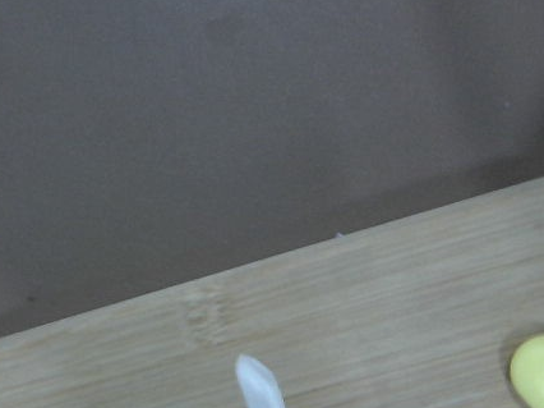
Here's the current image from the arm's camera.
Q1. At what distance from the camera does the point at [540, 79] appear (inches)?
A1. around 7.8 inches

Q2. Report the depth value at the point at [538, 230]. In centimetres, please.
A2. around 18.3 centimetres

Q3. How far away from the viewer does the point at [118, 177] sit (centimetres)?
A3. around 19.8 centimetres

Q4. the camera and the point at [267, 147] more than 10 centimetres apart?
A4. yes

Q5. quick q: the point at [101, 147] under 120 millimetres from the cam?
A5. no

